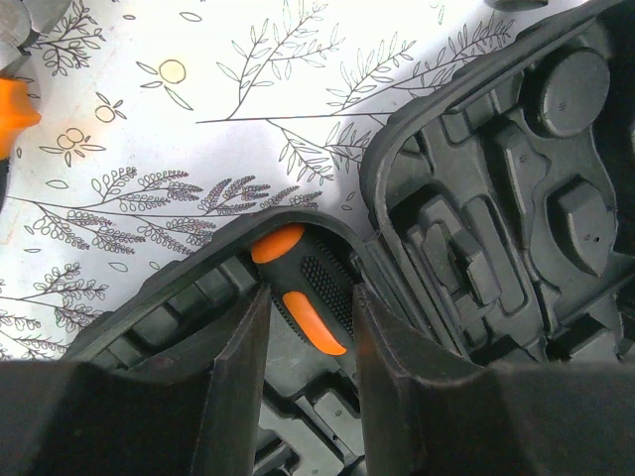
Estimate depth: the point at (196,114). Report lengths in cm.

approximately 14.1 cm

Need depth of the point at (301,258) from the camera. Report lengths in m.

approximately 0.144 m

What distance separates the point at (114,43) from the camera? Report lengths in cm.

approximately 12.6 cm

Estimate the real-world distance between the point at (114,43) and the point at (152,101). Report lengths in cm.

approximately 2.1 cm

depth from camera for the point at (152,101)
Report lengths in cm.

approximately 13.5 cm

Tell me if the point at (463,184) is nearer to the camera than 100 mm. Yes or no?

no

